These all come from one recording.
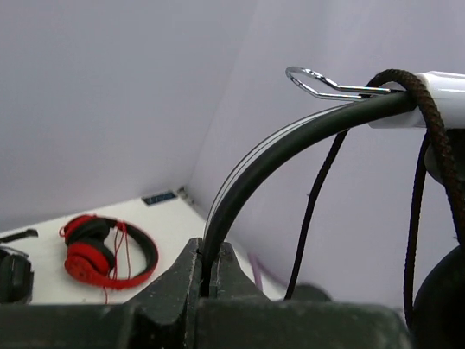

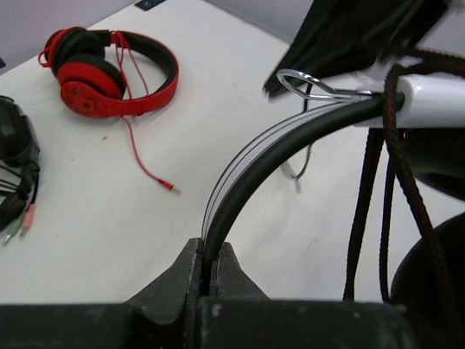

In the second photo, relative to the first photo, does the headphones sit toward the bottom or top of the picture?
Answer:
top
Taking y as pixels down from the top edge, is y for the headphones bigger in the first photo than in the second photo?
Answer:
yes
